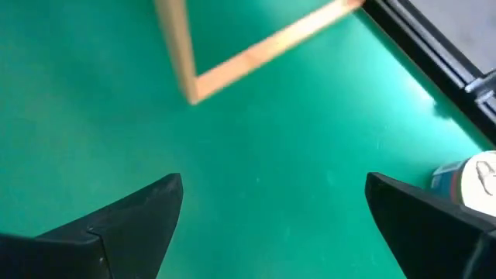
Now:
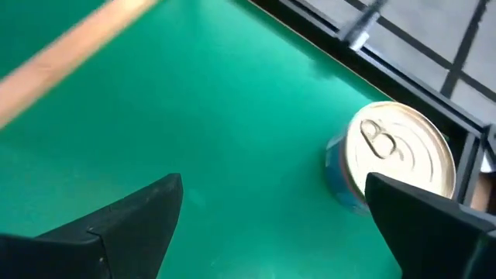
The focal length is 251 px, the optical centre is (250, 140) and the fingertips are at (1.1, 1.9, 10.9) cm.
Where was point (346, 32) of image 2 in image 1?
[473, 87]
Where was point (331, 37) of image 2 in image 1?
[459, 88]
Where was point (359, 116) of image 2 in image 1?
[475, 158]
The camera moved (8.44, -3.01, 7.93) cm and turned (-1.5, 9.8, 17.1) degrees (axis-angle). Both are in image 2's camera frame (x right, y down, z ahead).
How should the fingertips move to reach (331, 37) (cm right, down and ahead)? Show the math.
In image 1: (459, 88)
Lens distortion: small
With the camera's turn undone = (459, 88) rotated by (1.5, -9.8, -17.1) degrees = (375, 40)
Parallax in x = 375 − 331 = 44 px
Pixels from centre = 375 − 250 = 125 px
Depth = (focal length × move right − pixels from centre × move ahead) ÷ parallax = (251 × 8.44 − 125 × 7.93) ÷ 44 = (2118.44 − 991.25) ÷ 44 = 1127.19 ÷ 44 = 25.6 cm
Right of the camera = (x − centre x) × depth ÷ focal length = (331 − 250) × 25.6 ÷ 251 = 8.3 cm
Down from the camera = (y − centre y) × depth ÷ focal length = (37 − 140) × 25.6 ÷ 251 = -10.5 cm
Offset = (right, down, depth) − fingertips = (8.3, -10.5, 25.6) − (1.1, 1.9, 10.9) = (7.2, -12.4, 14.7) cm
Between the fingers? no
